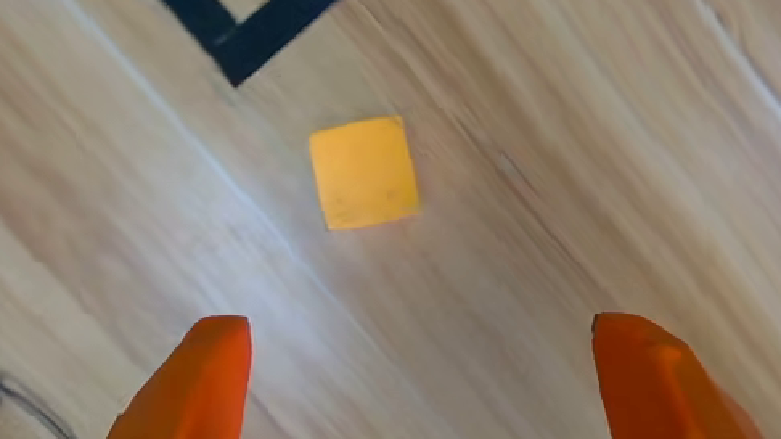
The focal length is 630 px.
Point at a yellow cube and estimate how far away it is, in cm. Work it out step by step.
Pixel: (363, 174)
Endpoints: (354, 122), (374, 223)
Apparent size = sqrt((374 - 354)^2 + (223 - 122)^2) = 103 px
Actual size: about 4.0 cm
Distance = focal length * actual size / apparent size = 630 * 4.0 / 103 = 24.5 cm
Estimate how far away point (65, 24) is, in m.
0.274
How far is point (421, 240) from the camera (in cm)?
29.6
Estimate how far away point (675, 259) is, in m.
0.304
